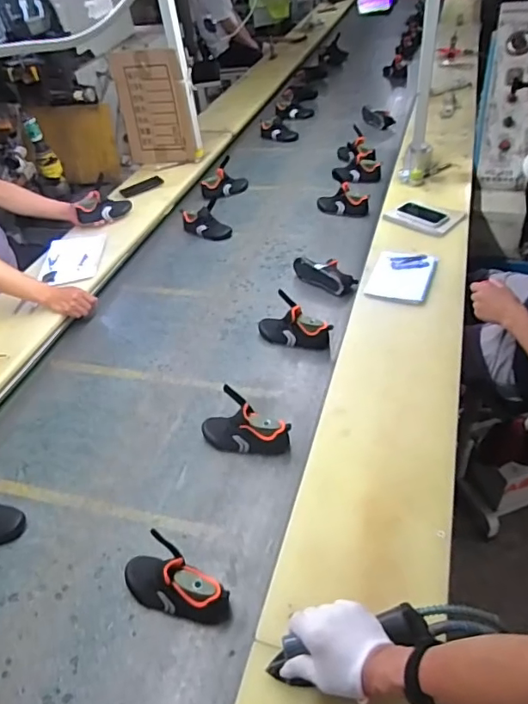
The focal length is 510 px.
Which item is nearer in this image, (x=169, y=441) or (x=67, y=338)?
(x=169, y=441)

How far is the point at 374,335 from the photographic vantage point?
118.0 centimetres

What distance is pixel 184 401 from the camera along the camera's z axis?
3.891 feet

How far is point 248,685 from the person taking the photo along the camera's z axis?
691 millimetres

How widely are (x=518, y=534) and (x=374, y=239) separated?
101.2cm

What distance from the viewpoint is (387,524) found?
86.9cm

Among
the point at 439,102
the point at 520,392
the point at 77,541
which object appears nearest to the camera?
the point at 77,541

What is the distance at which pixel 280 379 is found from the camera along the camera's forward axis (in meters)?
1.219

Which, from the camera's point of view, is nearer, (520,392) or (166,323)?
(520,392)

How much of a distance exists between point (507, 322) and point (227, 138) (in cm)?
173.5

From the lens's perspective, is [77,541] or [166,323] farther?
[166,323]

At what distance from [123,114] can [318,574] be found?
2092 mm

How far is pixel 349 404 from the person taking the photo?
105.3 centimetres

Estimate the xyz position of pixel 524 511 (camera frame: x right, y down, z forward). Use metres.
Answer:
(0.805, 0.494, 1.574)

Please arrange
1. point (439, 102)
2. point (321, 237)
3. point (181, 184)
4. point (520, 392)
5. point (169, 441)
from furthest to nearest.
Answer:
point (439, 102) → point (181, 184) → point (321, 237) → point (520, 392) → point (169, 441)

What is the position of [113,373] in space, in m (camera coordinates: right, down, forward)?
(-0.383, 0.056, 1.299)

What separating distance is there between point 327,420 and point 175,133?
1.628m

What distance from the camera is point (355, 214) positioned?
183.5cm

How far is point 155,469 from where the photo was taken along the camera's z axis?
3.491 feet

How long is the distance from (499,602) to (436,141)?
177.2 centimetres

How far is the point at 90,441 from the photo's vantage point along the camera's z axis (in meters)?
1.132

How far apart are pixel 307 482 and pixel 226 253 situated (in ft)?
3.240

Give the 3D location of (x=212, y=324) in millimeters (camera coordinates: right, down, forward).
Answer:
(-142, -75, 1409)
